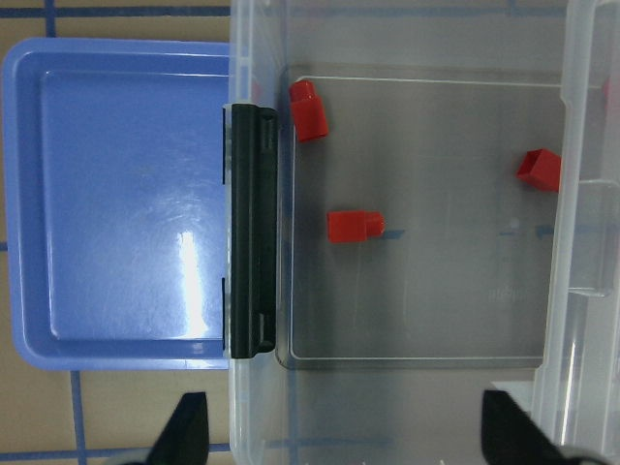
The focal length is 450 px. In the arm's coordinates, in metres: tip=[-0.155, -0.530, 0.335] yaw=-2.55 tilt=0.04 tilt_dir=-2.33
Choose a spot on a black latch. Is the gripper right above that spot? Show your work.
Black latch: pixel (255, 123)
Where the gripper would land: (310, 258)
Error right in the image ≈ -0.043 m
Error up in the image ≈ 0.121 m
Image right, in the arm's axes = (cos(yaw), sin(yaw)) = (cos(-2.55), sin(-2.55)) = (-0.830, -0.558)
Image up, in the arm's axes = (-sin(yaw), cos(yaw)) = (0.558, -0.830)
Move = error right * image right + error up * image up = -0.043 * (-0.830, -0.558) + 0.121 * (0.558, -0.830) = (0.103, -0.076) m
New position = tip + move = (-0.155, -0.530) + (0.103, -0.076) = (-0.052, -0.606) m
Distance to move = sqrt(0.103^2 + (-0.076)^2) = 0.128 m
Lined up (within 0.02 m)? 0.128 >= 0.02, so no
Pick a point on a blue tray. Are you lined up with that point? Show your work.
Blue tray: pixel (114, 189)
Where the gripper would land: (310, 258)
Error right in the image ≈ -0.207 m
Error up in the image ≈ 0.078 m
Image right, in the arm's axes = (cos(yaw), sin(yaw)) = (cos(-2.55), sin(-2.55)) = (-0.830, -0.558)
Image up, in the arm's axes = (-sin(yaw), cos(yaw)) = (0.558, -0.830)
Move = error right * image right + error up * image up = -0.207 * (-0.830, -0.558) + 0.078 * (0.558, -0.830) = (0.215, 0.051) m
New position = tip + move = (-0.155, -0.530) + (0.215, 0.051) = (0.060, -0.479) m
Distance to move = sqrt(0.215^2 + 0.051^2) = 0.221 m
Lined up (within 0.02 m)? 0.221 >= 0.02, so no
